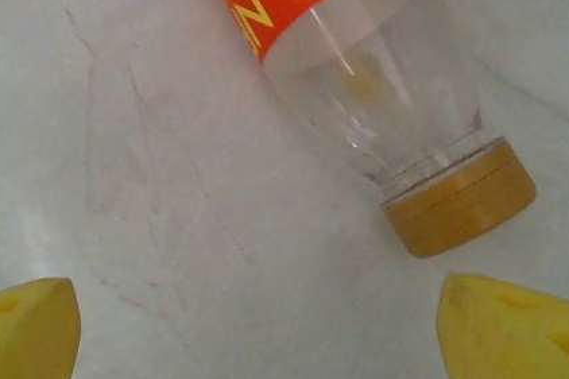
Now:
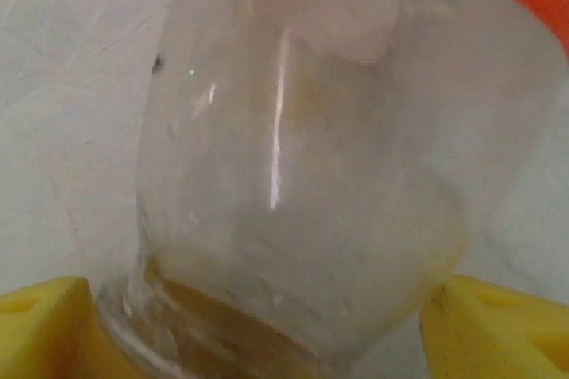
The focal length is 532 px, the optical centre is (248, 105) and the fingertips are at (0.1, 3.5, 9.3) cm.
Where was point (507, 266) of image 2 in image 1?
[530, 99]
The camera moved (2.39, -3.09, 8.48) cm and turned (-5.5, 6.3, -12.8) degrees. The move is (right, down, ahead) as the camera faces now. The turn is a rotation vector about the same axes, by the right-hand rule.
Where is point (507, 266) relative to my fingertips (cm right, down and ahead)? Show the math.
Same point in image 1: (530, 99)
Lens distortion: small
With the camera's turn undone = (530, 99) rotated by (5.5, -6.3, 12.8) degrees = (460, 103)
Disparity in y = 103 − 266 = -163 px
Pixels from centre = 103 − 105 = -2 px
Depth = (focal length × move down − pixels from centre × move ahead) / disparity = (532 × (-3.09) − (-2) × 8.48) / (-163) = (-1643.88 − (-16.96)) / (-163) = -1626.92 / (-163) = 10.0 cm
Right of the camera = (x − centre x) × depth / focal length = (507 − 248) × 10.0 / 532 = 4.9 cm
Down from the camera = (y − centre y) × depth / focal length = (266 − 105) × 10.0 / 532 = 3.0 cm
From the fingertips = (right, down, depth) − fingertips = (4.9, 3.0, 10.0) − (0.1, 3.5, 9.3) = (4.8, -0.5, 0.7) cm
Is that point where the fingertips would close? maybe
